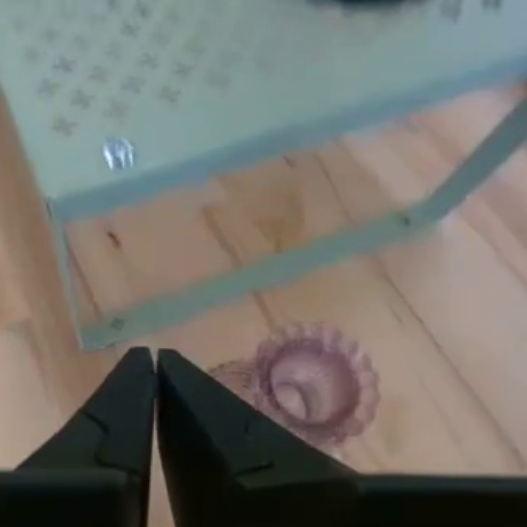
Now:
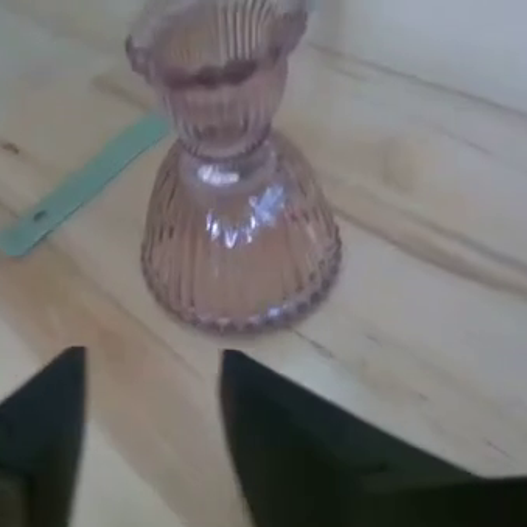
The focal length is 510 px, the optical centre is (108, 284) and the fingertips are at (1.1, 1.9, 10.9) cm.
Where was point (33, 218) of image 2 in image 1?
[111, 323]
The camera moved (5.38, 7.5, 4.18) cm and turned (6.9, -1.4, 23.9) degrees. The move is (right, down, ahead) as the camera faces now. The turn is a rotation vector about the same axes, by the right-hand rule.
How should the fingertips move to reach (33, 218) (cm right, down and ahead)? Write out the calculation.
Match in image 1: (111, 323)
Lens distortion: small
Without the rotation = (111, 323) rotated by (-6.9, 1.4, -23.9) degrees = (152, 377)
Shift in y = 377 - 218 = 159 px
Pixels from centre = 377 - 284 = 93 px
Depth = (focal length · move down - pixels from centre · move ahead) / shift = (510 · 7.5 - 93 · 4.18) / 159 = (3825 - 388.74) / 159 = 3436.26 / 159 = 21.6 cm
Right of the camera = (x - centre x) · depth / focal length = (33 - 108) · 21.6 / 510 = -3.2 cm
Down from the camera = (y - centre y) · depth / focal length = (218 - 284) · 21.6 / 510 = -2.8 cm
From the fingertips = (right, down, depth) - fingertips = (-3.2, -2.8, 21.6) - (1.1, 1.9, 10.9) = (-4.3, -4.7, 10.7) cm
If I closed now, would that point be between the fingertips? no
